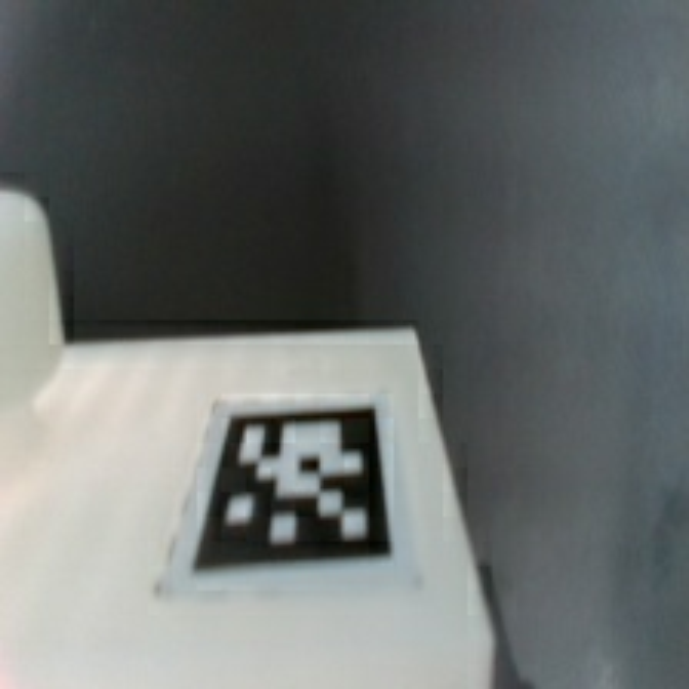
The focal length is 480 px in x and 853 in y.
> Give me the depth of point (44,149). (Unit: inches) Reply in plain English.
The distance between the lens and point (44,149) is 3.7 inches.
> Give an estimate of the distance between point (44,149) and point (93,213). (Unit: inches) Reply in plain English.
The 3D distance between point (44,149) and point (93,213) comes to 0.4 inches.
> Work out how far point (647,567) is from the camera's viewpoint. (Unit: inches) Reply in plain English.
The depth of point (647,567) is 4.5 inches.
> How far is point (93,213) from where the picture was taken (inches)? Reply in plain English.
The estimated depth of point (93,213) from the camera is 3.8 inches.
